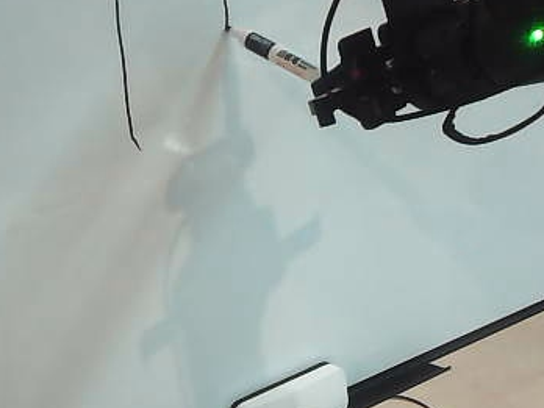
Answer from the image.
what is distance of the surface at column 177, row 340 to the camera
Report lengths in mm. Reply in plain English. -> Relative to the camera, the surface at column 177, row 340 sits at a depth of 658 mm.
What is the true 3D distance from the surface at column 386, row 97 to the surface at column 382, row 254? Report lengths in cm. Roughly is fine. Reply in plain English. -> The direct distance between the surface at column 386, row 97 and the surface at column 382, row 254 works out to 33 cm.
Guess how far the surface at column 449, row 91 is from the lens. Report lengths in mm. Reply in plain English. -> The z-distance from the camera to the surface at column 449, row 91 is 429 mm.
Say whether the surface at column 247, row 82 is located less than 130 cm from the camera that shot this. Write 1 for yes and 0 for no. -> 1
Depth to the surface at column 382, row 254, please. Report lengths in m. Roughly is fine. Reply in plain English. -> From the viewpoint of this photo, the surface at column 382, row 254 is 0.76 m away.
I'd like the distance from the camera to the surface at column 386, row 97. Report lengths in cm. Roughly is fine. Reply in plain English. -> The surface at column 386, row 97 appears at a camera distance of 46 cm.
